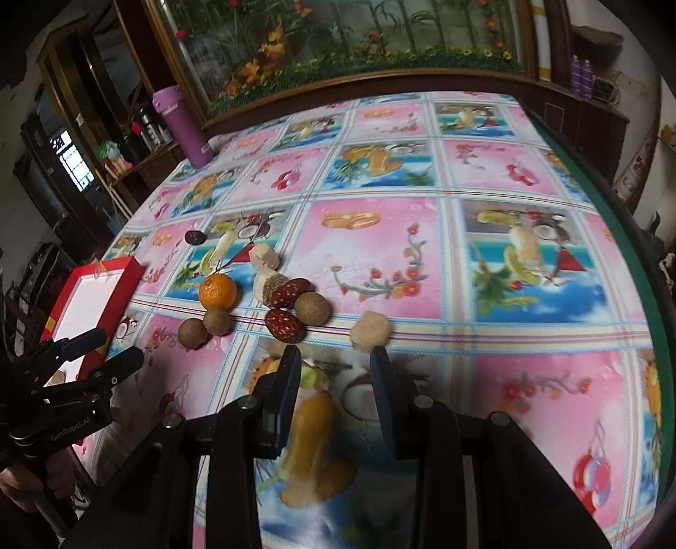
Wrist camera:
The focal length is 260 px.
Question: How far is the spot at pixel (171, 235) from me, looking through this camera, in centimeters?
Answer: Close to 32 centimeters.

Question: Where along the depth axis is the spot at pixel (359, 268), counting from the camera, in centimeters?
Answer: That's 19 centimeters.

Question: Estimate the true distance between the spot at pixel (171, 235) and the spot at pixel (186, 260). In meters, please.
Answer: About 0.09 meters apart.

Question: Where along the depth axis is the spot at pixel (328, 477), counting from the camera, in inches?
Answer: Close to 4 inches.

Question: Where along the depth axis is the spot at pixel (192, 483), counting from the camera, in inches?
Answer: About 2 inches from the camera.

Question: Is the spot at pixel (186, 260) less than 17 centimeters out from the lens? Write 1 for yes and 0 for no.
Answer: 0

